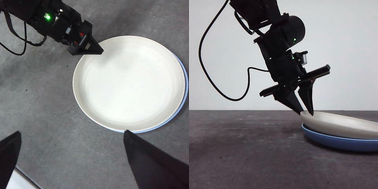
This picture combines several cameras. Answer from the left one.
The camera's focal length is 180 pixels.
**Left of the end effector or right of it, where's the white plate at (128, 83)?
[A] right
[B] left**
[A] right

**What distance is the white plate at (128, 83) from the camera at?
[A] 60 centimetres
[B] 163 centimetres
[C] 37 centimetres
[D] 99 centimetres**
[C] 37 centimetres

